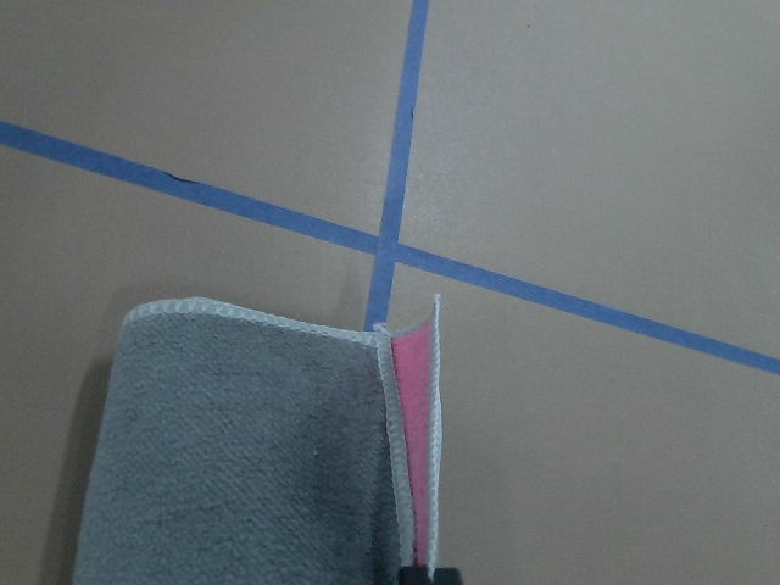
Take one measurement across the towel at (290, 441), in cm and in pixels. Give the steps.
Real size ≈ 10.5 cm
Endpoints: (99, 441), (405, 441)
Apparent size = 405 − 99 = 306 px
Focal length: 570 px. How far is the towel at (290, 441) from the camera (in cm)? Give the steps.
Depth = focal length × real size ÷ apparent size = 570 × 10.5 ÷ 306 = 19.6 cm
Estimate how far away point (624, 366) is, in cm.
29.7
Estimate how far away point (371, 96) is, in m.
0.296
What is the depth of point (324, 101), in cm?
28.4
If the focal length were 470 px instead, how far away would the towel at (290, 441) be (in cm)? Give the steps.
Depth = focal length × real size ÷ apparent size = 470 × 10.5 ÷ 306 = 16.1 cm
